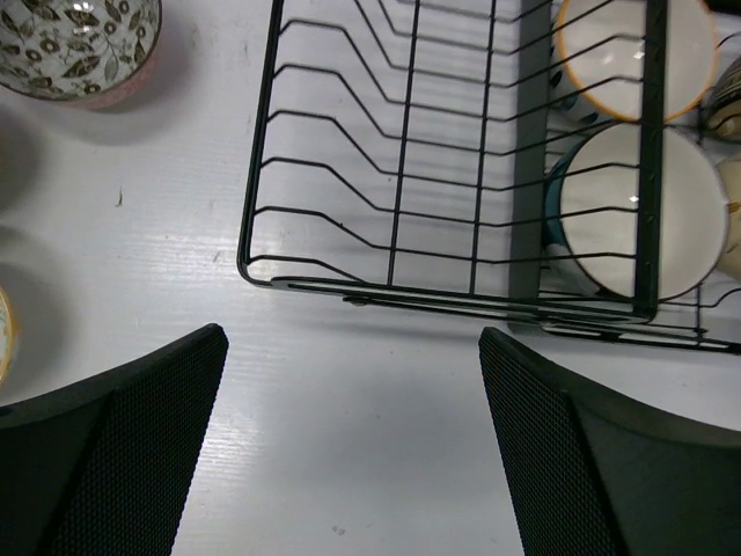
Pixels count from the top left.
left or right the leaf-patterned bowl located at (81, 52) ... left
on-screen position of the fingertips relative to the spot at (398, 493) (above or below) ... above
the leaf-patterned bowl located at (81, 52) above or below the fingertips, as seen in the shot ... above
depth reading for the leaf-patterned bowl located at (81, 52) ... 0.32 m
